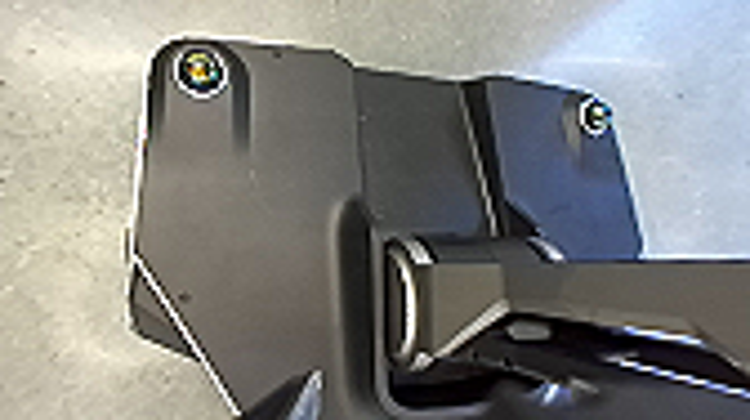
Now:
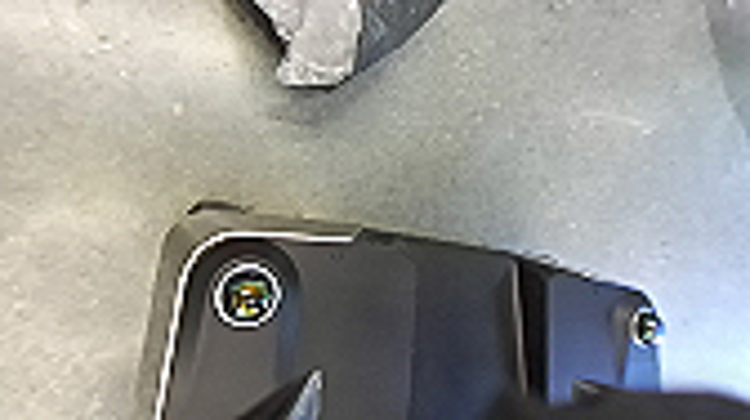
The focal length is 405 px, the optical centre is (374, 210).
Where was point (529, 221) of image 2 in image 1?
hidden
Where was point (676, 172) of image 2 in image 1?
[650, 48]
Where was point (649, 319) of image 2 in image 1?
[596, 107]
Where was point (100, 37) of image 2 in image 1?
out of view
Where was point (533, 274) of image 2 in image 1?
[475, 85]
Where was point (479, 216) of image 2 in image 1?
hidden
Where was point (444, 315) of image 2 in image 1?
[394, 122]
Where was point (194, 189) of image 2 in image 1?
hidden
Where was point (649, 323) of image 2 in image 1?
[597, 112]
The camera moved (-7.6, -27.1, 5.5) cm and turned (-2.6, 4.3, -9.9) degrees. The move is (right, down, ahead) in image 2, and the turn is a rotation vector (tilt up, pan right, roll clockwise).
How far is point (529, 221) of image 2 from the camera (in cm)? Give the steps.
Match in image 1: hidden, so can't triangulate
Estimated depth ≈ 89.5 cm
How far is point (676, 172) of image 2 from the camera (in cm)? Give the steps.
Match in image 1: (650, 48)
Lens distortion: small
Without the rotation = (650, 48) rotated by (2.6, -4.3, 9.9) degrees = (636, 81)
Disparity in y = 81 - 172 = -91 px
Pixels from centre = 81 - 210 = -129 px
Depth = (focal length × move down - pixels from centre × move ahead) / disparity = (405 × (-27.1) - (-129) × 5.5) / (-91) = (-10975.5 - (-709.5)) / (-91) = -10266 / (-91) = 112.8 cm
